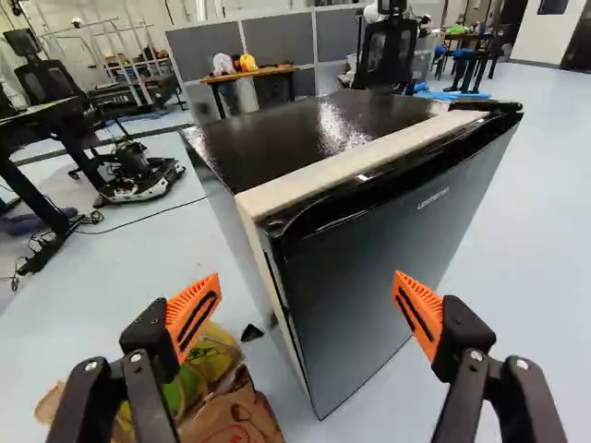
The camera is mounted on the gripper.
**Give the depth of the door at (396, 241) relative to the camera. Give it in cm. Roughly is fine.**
Approx. 30 cm

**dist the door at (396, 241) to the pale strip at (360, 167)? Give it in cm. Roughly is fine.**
Approx. 12 cm

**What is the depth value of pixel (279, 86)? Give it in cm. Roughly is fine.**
Approx. 280 cm

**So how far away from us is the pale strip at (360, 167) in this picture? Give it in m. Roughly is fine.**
Approx. 0.24 m

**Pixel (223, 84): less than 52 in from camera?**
No

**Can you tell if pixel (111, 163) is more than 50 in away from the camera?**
Yes

